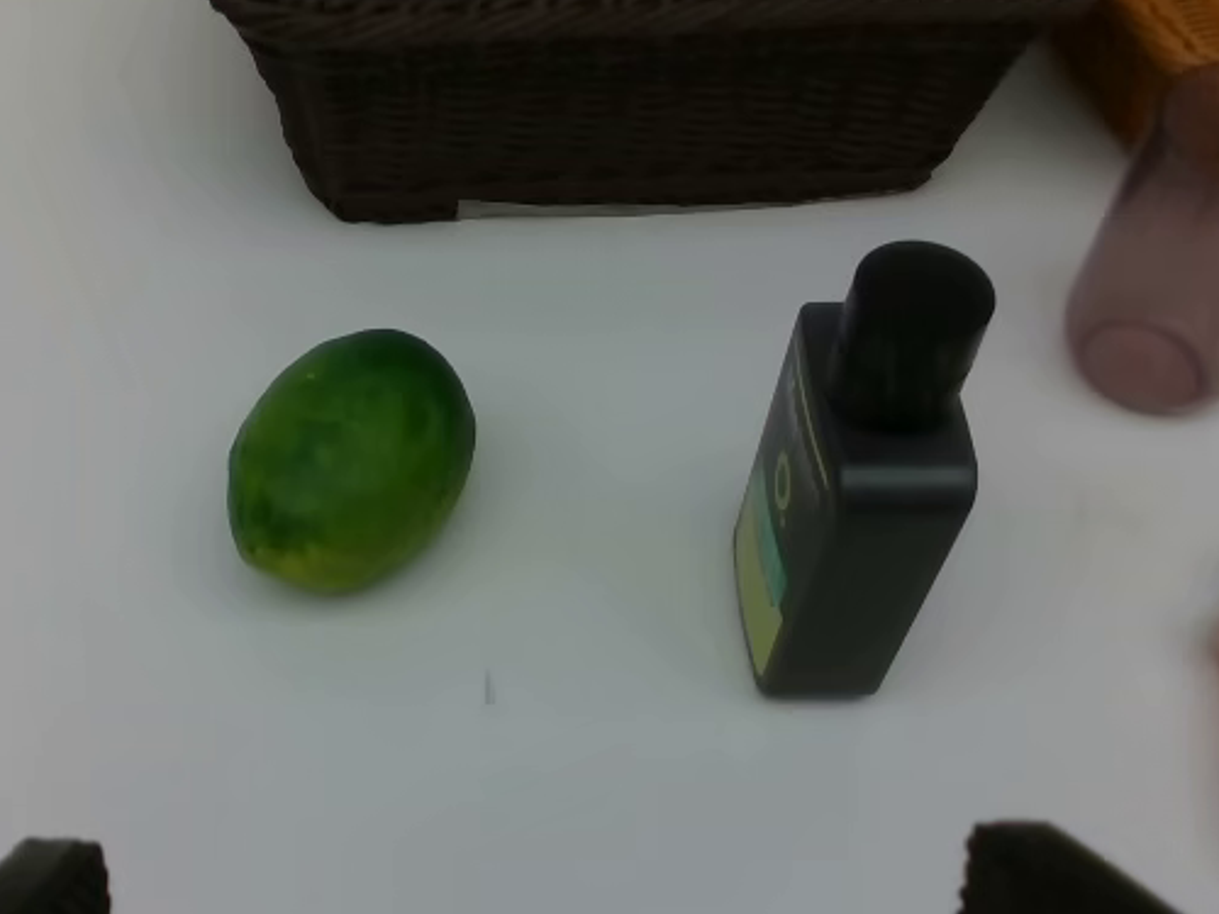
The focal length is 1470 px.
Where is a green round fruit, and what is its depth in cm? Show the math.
Pixel: (352, 454)
Opposite edges: (277, 573), (429, 346)
Size in pixels = sqrt((429 - 277)^2 + (573 - 346)^2) = 273 px
Physical size ≈ 8.0 cm
Distance from the camera = focal length * physical size / size in pixels = 1470 * 8.0 / 273 = 43.1 cm
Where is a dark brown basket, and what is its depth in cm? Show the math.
Pixel: (510, 64)
Opposite edges: (262, 73), (1003, 73)
Size in pixels = 1003 - 262 = 741 px
Physical size ≈ 24.4 cm
Distance from the camera = focal length * physical size / size in pixels = 1470 * 24.4 / 741 = 48.4 cm
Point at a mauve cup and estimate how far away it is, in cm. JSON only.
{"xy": [1166, 301], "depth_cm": 46.5}
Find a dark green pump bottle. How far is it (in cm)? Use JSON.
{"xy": [861, 486], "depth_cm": 34.4}
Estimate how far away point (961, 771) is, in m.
0.423
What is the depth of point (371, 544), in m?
0.401
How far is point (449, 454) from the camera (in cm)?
41.7
